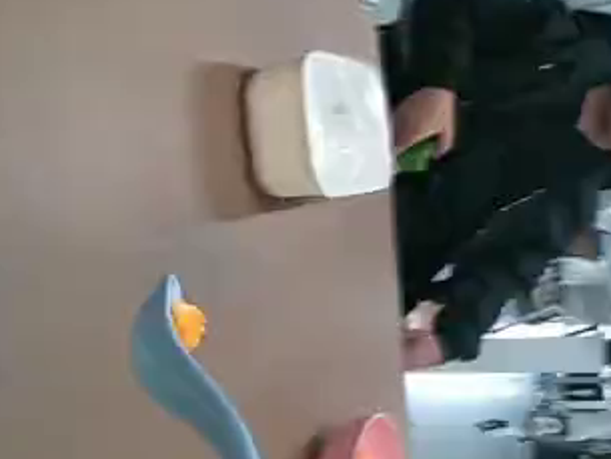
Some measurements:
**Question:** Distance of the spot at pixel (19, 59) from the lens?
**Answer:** 16.2 in

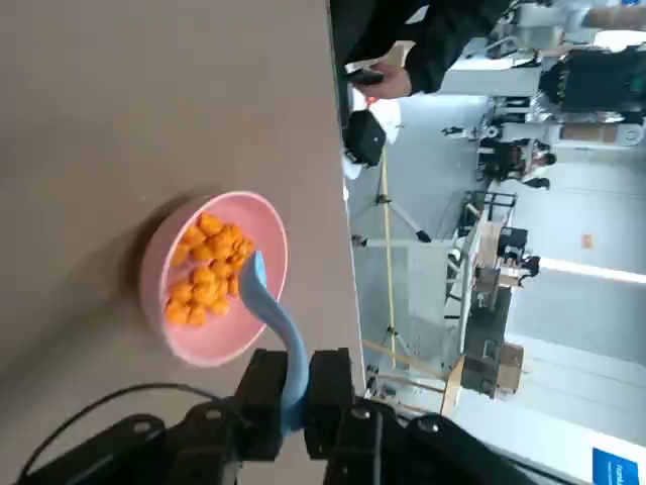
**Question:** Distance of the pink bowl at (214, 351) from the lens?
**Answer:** 12.2 in

